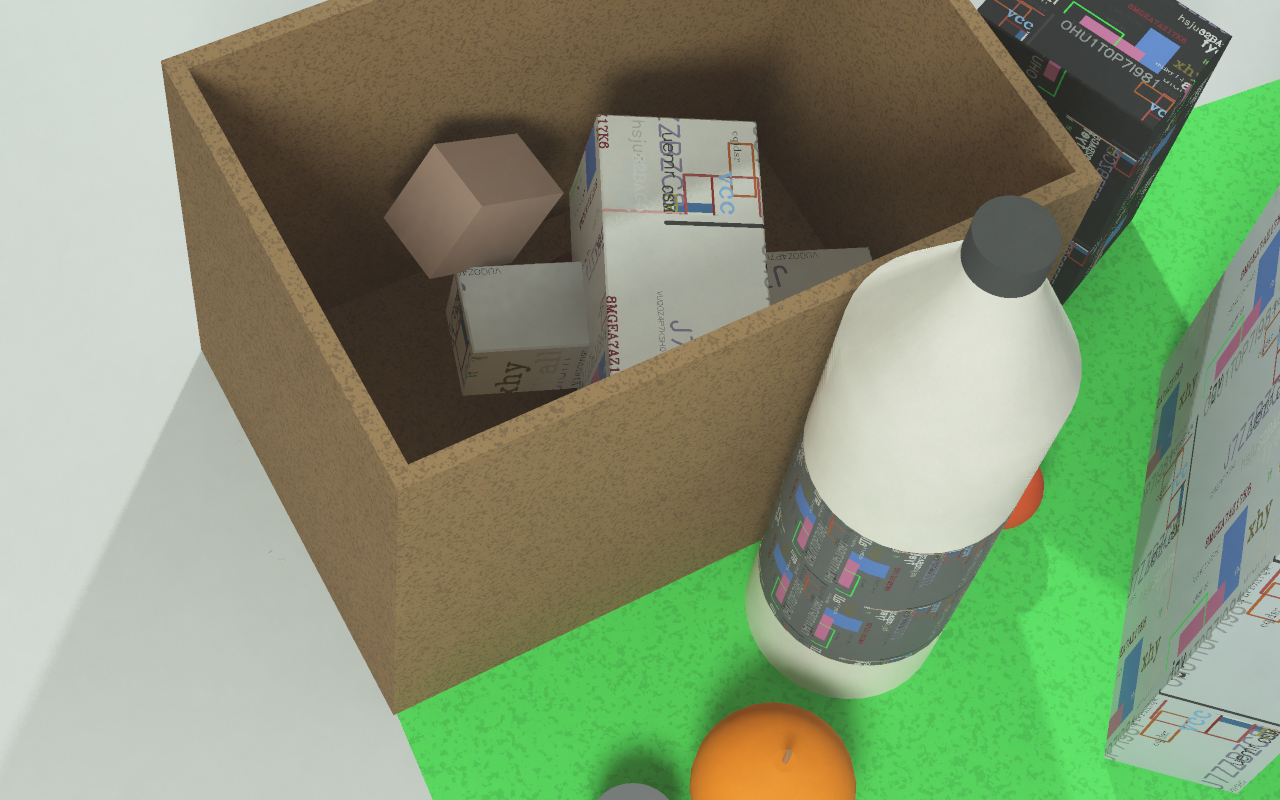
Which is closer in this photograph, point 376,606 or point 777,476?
point 376,606

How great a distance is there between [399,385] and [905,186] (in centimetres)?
24.8

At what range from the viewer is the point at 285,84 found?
0.874 m

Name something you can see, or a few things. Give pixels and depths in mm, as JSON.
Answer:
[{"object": "box", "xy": [665, 234], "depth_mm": 919}, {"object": "block", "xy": [472, 204], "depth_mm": 913}]

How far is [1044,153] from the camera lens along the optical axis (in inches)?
34.22

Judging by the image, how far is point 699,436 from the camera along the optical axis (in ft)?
2.829

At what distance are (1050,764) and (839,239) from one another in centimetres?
26.8

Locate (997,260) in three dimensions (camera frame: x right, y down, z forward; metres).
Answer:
(0.116, -0.045, 0.721)

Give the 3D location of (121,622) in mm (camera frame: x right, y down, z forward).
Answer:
(-224, 96, 960)

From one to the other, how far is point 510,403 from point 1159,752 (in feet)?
1.077

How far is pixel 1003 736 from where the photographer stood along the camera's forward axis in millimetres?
977

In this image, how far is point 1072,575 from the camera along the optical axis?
101.8cm

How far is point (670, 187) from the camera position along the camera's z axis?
3.043ft

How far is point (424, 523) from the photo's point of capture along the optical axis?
2.609 ft

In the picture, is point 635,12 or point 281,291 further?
point 635,12

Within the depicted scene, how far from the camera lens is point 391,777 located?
0.940m

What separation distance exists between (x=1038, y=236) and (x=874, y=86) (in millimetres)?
262

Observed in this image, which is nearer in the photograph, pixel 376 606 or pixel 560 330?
pixel 376 606
